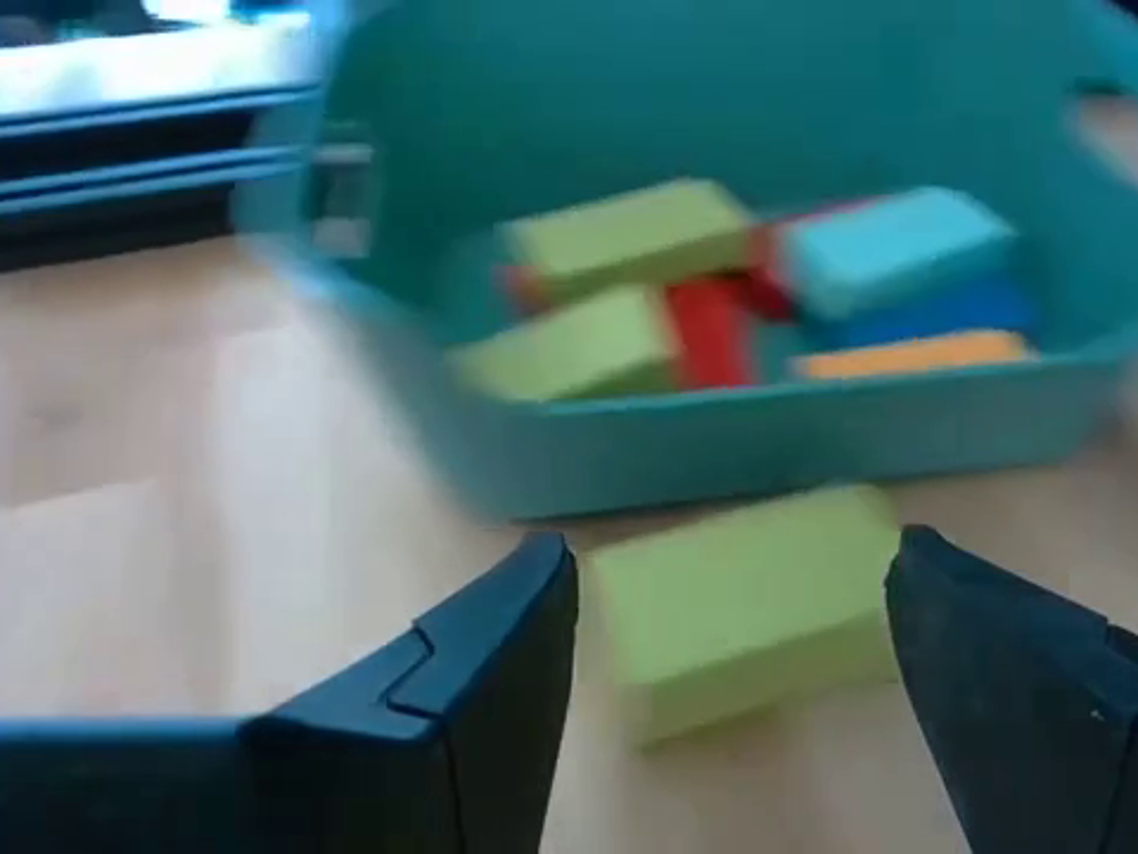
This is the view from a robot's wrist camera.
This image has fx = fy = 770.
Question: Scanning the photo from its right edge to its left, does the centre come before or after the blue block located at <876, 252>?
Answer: after

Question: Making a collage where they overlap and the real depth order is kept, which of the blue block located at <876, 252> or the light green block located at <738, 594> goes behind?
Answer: the blue block

